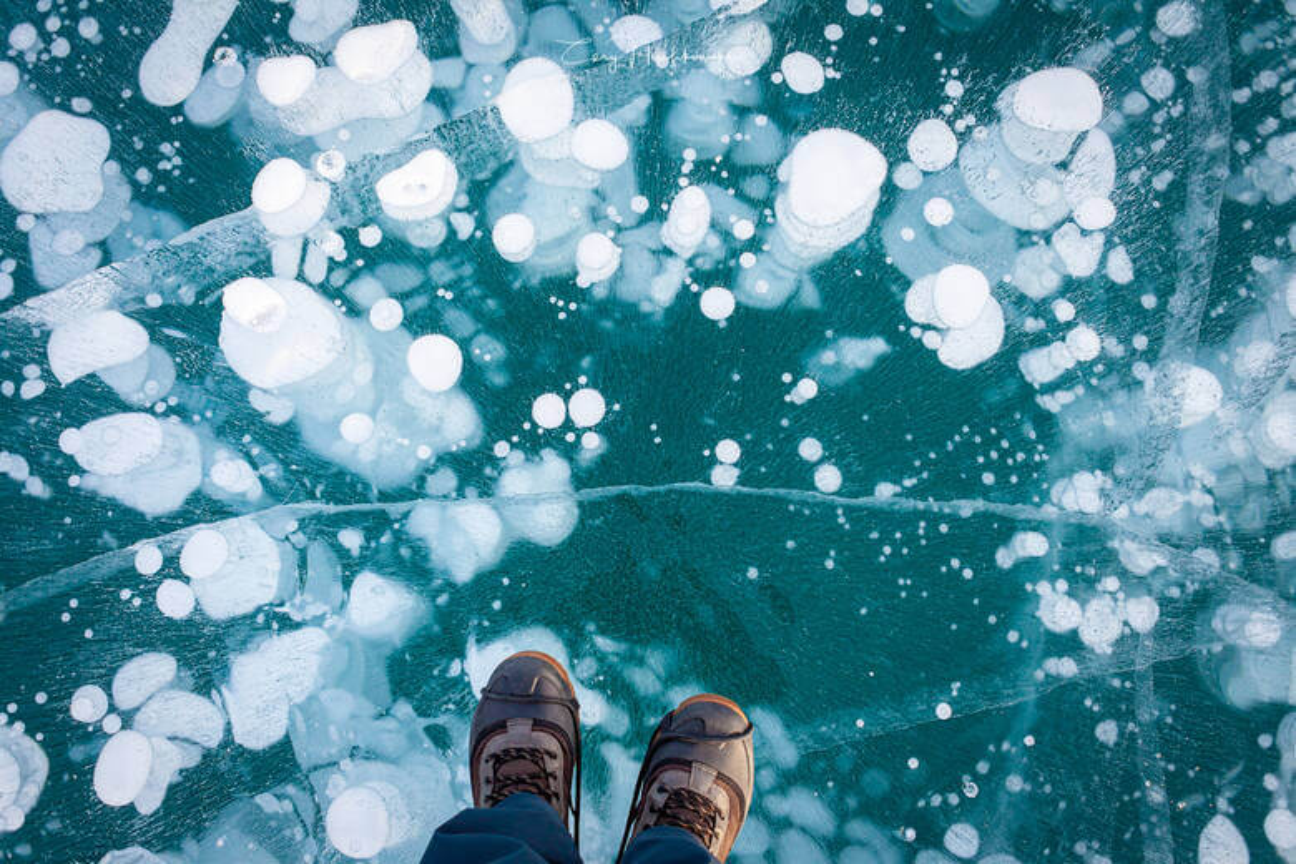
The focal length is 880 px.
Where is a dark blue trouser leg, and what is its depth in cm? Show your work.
Position in the image: (504, 836)
Edges: (427, 844), (570, 834)
Size in pixels = sqrt((570 - 427)^2 + (844 - 834)^2) = 143 px
Real size ≈ 13.9 cm
Depth = focal length * real size / size in pixels = 880 * 13.9 / 143 = 85.5 cm
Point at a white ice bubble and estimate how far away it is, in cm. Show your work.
Position in the image: (829, 188)
Edges: (801, 243), (856, 135)
Size in pixels = sqrt((856 - 801)^2 + (243 - 135)^2) = 121 px
Real size ≈ 15.0 cm
Depth = focal length * real size / size in pixels = 880 * 15.0 / 121 = 109.1 cm
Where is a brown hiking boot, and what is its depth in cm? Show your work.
Position in the image: (527, 735)
Edges: (524, 652), (577, 836)
Size in pixels = sqrt((577 - 524)^2 + (836 - 652)^2) = 191 px
Real size ≈ 21.8 cm
Depth = focal length * real size / size in pixels = 880 * 21.8 / 191 = 100.4 cm
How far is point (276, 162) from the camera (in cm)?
110.5
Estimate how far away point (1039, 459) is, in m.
1.06
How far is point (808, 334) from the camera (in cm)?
107.6
